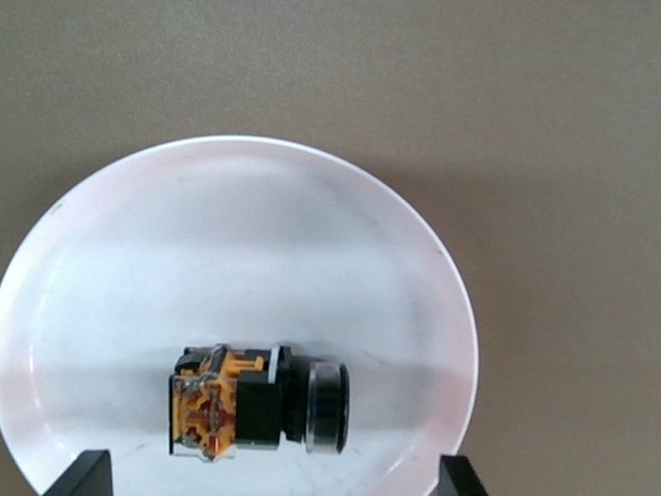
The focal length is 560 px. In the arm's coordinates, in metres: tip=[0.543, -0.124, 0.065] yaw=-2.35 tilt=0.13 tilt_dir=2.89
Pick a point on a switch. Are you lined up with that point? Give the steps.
Switch: at (234, 400)
Where the gripper would land: (278, 404)
Gap right in the image ~ -0.016 m
Gap up in the image ~ 0.002 m
Image right, in the arm's axes = (cos(yaw), sin(yaw)) = (cos(-2.35), sin(-2.35)) = (-0.703, -0.711)
Image up, in the arm's axes = (-sin(yaw), cos(yaw)) = (0.711, -0.703)
Move = gap right * image right + gap up * image up = -0.016 * (-0.703, -0.711) + 0.002 * (0.711, -0.703) = (0.013, 0.010) m
New position = tip + move = (0.543, -0.124) + (0.013, 0.010) = (0.556, -0.114) m
Distance to move = sqrt(0.013**2 + 0.010**2) = 0.016 m
Lined up (within 0.02 m)? 0.016 < 0.02, so yes
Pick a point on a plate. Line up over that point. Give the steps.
Plate: at (214, 236)
Where the gripper would land: (278, 404)
Gap right in the image ~ -0.022 m
Gap up in the image ~ 0.058 m
Image right, in the arm's axes = (cos(yaw), sin(yaw)) = (cos(-2.35), sin(-2.35)) = (-0.703, -0.711)
Image up, in the arm's axes = (-sin(yaw), cos(yaw)) = (0.711, -0.703)
Move = gap right * image right + gap up * image up = -0.022 * (-0.703, -0.711) + 0.058 * (0.711, -0.703) = (0.057, -0.025) m
New position = tip + move = (0.543, -0.124) + (0.057, -0.025) = (0.600, -0.149) m
Distance to move = sqrt(0.057**2 + (-0.025)**2) = 0.062 m
Lined up to begin with (within 0.02 m)? 0.062 >= 0.02, so no
